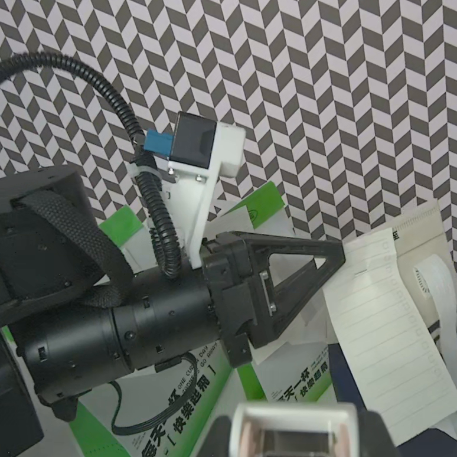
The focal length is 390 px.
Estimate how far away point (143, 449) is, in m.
0.450
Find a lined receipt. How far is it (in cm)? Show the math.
Pixel: (406, 387)
Edge pixels: (344, 355), (423, 323)
Apparent size = √((423 - 344)² + (355 - 323)²) = 85 px
Actual size ≈ 6.0 cm
Depth = focal length × actual size / apparent size = 390 × 6.0 / 85 = 27.5 cm
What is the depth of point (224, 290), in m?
0.237
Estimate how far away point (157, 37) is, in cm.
51.7
